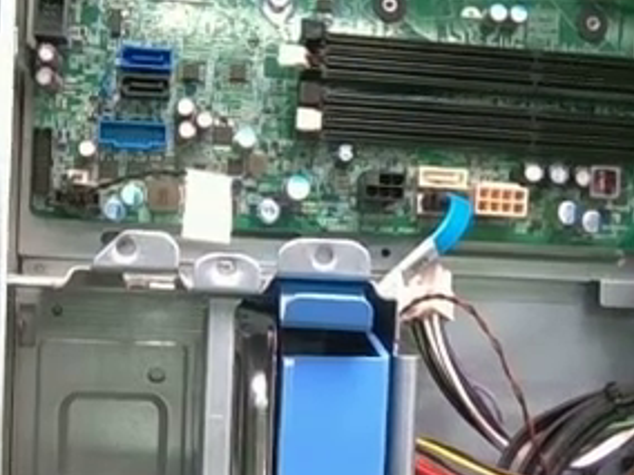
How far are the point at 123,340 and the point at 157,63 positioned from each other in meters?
0.10

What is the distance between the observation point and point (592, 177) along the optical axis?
1.048 feet

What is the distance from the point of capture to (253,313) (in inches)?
6.86

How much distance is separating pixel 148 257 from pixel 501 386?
20.1 cm

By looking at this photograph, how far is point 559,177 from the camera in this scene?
12.35 inches

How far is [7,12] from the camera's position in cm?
15.1

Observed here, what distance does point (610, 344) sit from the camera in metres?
0.34

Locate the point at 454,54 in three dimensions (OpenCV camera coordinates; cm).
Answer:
(4.8, -6.3, 31.5)

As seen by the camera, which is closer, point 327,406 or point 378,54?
point 327,406

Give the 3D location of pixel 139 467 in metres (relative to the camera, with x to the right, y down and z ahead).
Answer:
(-0.064, 0.082, 0.309)

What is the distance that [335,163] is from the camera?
308mm

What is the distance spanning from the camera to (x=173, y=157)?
0.988 ft

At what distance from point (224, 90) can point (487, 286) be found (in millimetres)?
119

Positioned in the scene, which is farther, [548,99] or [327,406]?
[548,99]

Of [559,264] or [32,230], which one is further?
[559,264]

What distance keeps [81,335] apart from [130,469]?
2.01 inches

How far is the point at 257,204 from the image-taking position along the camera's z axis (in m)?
0.30

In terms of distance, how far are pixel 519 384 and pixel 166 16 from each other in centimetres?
18.3

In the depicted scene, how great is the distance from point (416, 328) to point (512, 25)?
0.11m

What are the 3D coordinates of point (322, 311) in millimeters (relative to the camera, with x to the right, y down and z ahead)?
(1, 14, 161)

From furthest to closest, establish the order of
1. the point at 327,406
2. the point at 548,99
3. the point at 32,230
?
the point at 548,99
the point at 32,230
the point at 327,406

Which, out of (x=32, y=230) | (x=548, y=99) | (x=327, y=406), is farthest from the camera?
(x=548, y=99)

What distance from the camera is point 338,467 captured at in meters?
0.16
